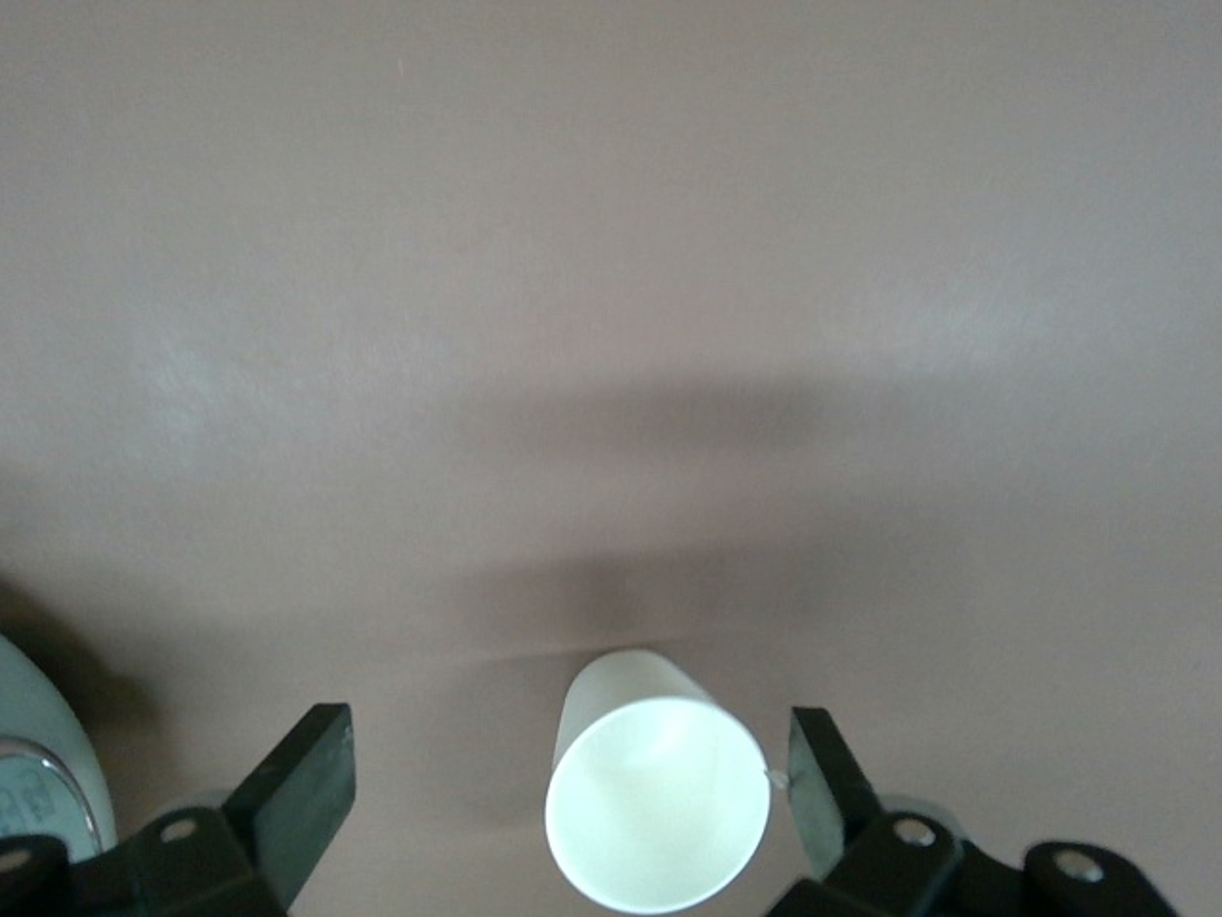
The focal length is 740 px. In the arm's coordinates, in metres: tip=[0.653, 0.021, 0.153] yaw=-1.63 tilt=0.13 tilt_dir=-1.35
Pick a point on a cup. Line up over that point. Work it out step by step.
Cup: at (655, 765)
Going straight down, the gripper lands at: (549, 591)
Gap right in the image ≈ 0.045 m
Gap up in the image ≈ -0.078 m
Image right, in the arm's axes = (cos(yaw), sin(yaw)) = (cos(-1.63), sin(-1.63)) = (-0.059, -0.998)
Image up, in the arm's axes = (-sin(yaw), cos(yaw)) = (0.998, -0.059)
Move = gap right × image right + gap up × image up = 0.045 × (-0.059, -0.998) + (-0.078) × (0.998, -0.059) = (-0.080, -0.040) m
New position = tip + move = (0.653, 0.021) + (-0.080, -0.040) = (0.573, -0.019) m
Length of the move = √((-0.080)² + (-0.040)²) = 0.089 m
Lined up before the move (within 0.02 m)? 0.089 ≥ 0.02, so no
